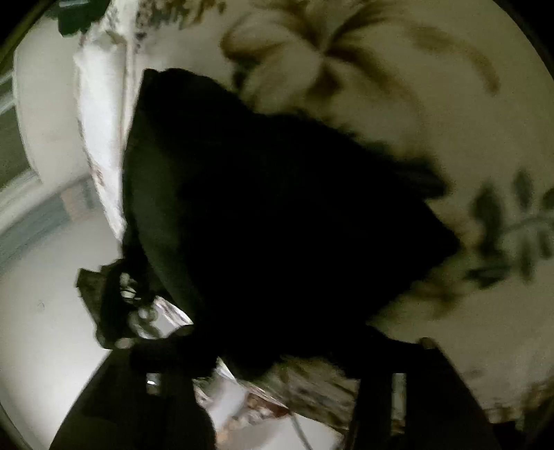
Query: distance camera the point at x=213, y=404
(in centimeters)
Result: 158.3 centimeters
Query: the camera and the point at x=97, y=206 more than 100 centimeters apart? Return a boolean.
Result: True
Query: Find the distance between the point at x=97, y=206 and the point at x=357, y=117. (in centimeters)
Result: 262.3 centimeters
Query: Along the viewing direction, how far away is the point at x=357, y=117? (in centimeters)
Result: 8.0 centimeters
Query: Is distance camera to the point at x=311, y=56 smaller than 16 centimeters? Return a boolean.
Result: True
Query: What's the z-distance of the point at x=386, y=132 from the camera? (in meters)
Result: 0.075 meters
